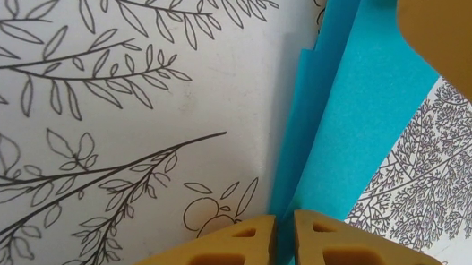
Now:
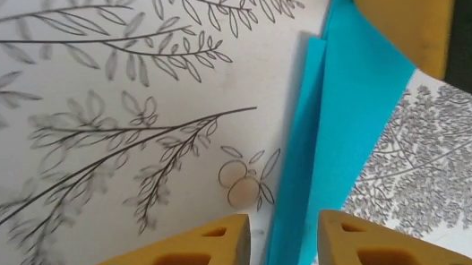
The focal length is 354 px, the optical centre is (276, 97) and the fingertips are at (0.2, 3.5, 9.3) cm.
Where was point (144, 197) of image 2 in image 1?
[88, 256]
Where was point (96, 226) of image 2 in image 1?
out of view
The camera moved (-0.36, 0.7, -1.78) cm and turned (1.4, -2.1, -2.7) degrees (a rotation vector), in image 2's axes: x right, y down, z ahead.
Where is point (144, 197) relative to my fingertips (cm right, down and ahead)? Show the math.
In image 1: (88, 256)
Lens distortion: small
With the camera's turn undone = (88, 256) rotated by (-1.4, 2.1, 2.7) degrees = (95, 255)
Parallax in y = 255 - 197 = 58 px
Pixels from centre = 255 - 97 = 158 px
Depth = (focal length · move down - pixels from centre · move ahead) / parallax = (354 · 0.7 - 158 · (-1.78)) / 58 = (247.8 - (-281.24)) / 58 = 529.04 / 58 = 9.1 cm
Right of the camera = (x - centre x) · depth / focal length = (144 - 276) · 9.1 / 354 = -3.4 cm
Down from the camera = (y - centre y) · depth / focal length = (197 - 97) · 9.1 / 354 = 2.6 cm
Offset = (right, down, depth) - fingertips = (-3.4, 2.6, 9.1) - (0.2, 3.5, 9.3) = (-3.6, -0.9, -0.2) cm
Between the fingers? maybe
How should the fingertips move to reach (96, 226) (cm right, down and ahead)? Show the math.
In image 1: out of view, so can't triangulate
Depth ≈ 8.4 cm
Right of the camera = (x - centre x) · depth / focal length = (96 - 276) · 8.4 / 354 = -4.3 cm
Down from the camera = (y - centre y) · depth / focal length = (226 - 97) · 8.4 / 354 = 3.1 cm
Offset = (right, down, depth) - fingertips = (-4.3, 3.1, 8.4) - (0.2, 3.5, 9.3) = (-4.5, -0.4, -0.9) cm
Between the fingers? maybe
